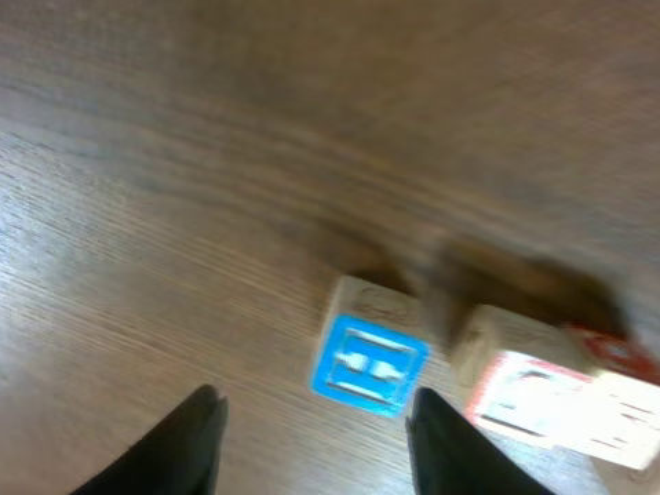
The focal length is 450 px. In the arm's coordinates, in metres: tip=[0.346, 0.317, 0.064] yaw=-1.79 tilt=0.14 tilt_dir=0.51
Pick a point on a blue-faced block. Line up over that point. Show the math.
Blue-faced block: pixel (371, 361)
Where the gripper would land: (328, 317)
Gap right in the picture ≈ 0.014 m
Gap up in the picture ≈ -0.011 m
Picture right, in the arm's axes = (cos(yaw), sin(yaw)) = (cos(-1.79), sin(-1.79)) = (-0.217, -0.976)
Picture up, in the arm's axes = (-sin(yaw), cos(yaw)) = (0.976, -0.217)
Move = gap right * picture right + gap up * picture up = 0.014 * (-0.217, -0.976) + (-0.011) * (0.976, -0.217) = (-0.014, -0.011) m
Goal = tip + move = (0.346, 0.317) + (-0.014, -0.011) = (0.332, 0.306) m
Length of the move = sqrt((-0.014)^2 + (-0.011)^2) = 0.018 m
Lined up before moving (within 0.02 m)? 0.018 < 0.02, so yes
